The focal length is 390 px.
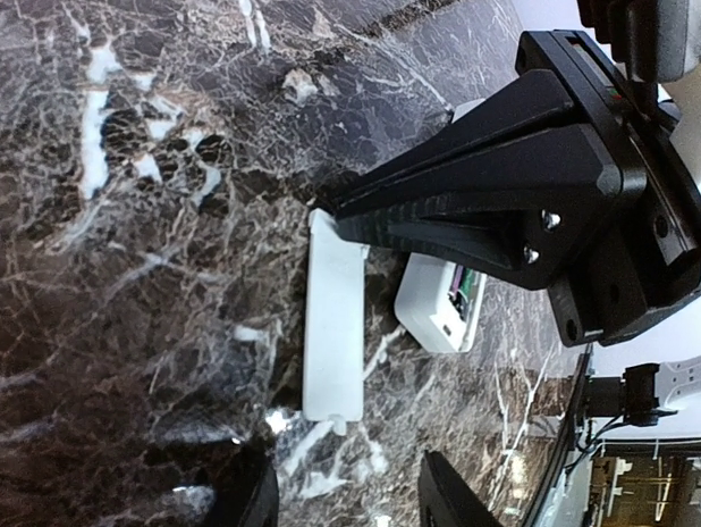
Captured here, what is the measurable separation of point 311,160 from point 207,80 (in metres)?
0.043

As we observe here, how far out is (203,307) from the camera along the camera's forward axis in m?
0.089

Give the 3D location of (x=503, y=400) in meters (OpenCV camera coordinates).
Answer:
(0.102, 0.091, 0.235)

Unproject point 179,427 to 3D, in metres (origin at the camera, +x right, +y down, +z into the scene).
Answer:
(-0.040, 0.038, 0.079)

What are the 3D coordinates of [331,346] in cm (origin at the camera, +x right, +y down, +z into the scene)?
(-0.6, 2.5, 11.4)

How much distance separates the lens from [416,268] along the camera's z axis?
0.146 meters

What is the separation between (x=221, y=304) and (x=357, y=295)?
0.047 meters

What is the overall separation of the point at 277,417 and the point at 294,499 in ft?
0.092

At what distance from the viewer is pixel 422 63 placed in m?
0.197

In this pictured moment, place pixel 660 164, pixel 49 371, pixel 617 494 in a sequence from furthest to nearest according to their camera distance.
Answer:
1. pixel 617 494
2. pixel 660 164
3. pixel 49 371

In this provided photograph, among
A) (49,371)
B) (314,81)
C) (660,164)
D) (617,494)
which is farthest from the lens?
(617,494)

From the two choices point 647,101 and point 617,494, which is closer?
point 647,101

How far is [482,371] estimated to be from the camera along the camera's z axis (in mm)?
210

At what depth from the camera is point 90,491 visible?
60mm

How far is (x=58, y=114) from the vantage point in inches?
2.50

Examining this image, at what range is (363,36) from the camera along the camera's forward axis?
15.6 cm

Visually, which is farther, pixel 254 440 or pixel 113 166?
pixel 254 440

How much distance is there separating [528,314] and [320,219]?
235 millimetres

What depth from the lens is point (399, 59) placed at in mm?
178

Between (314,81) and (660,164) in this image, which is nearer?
(660,164)

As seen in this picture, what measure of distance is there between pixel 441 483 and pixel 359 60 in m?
0.154

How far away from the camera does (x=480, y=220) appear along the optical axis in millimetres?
130

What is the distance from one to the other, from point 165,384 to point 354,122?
112 mm
